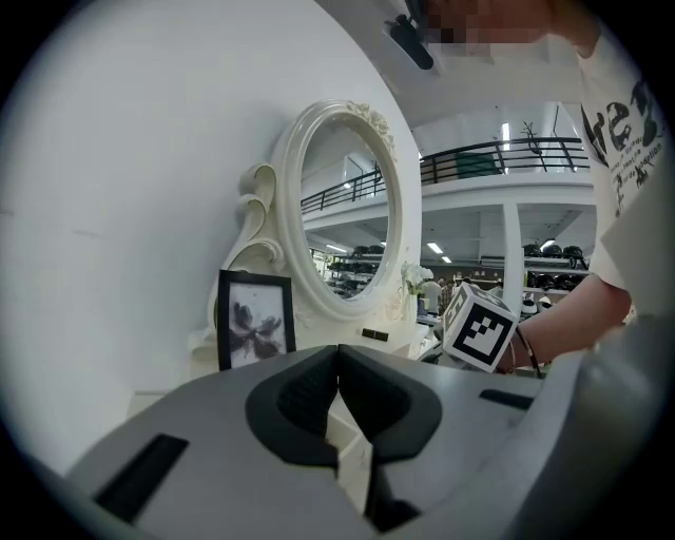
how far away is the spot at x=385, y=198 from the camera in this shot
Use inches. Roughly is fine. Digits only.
25
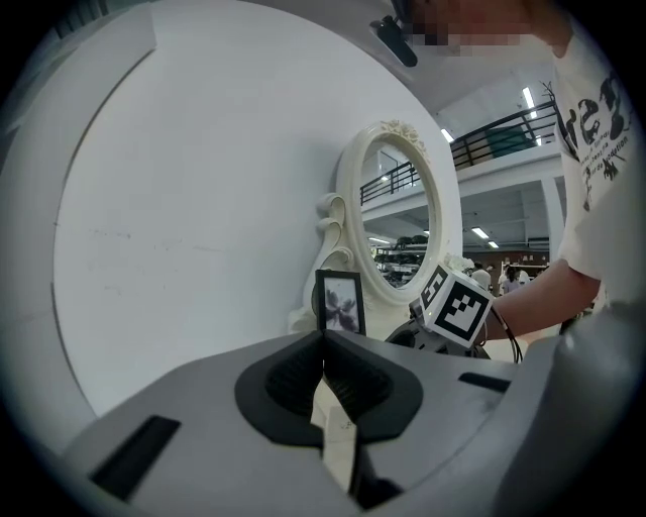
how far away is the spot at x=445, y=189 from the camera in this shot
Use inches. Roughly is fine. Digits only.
26
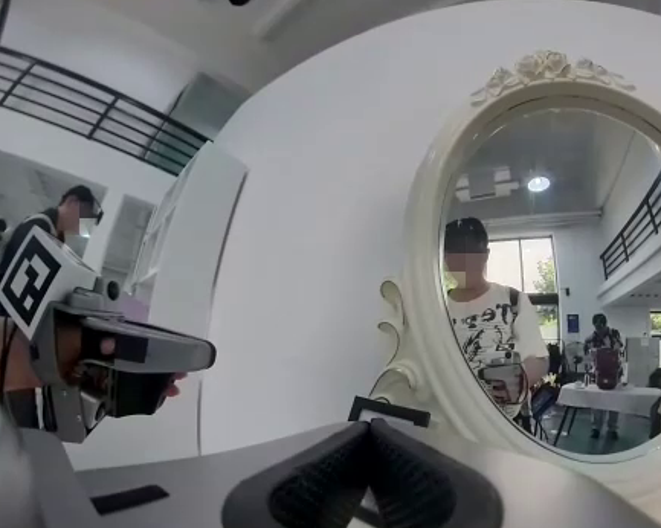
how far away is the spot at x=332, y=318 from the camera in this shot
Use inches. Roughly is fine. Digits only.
19
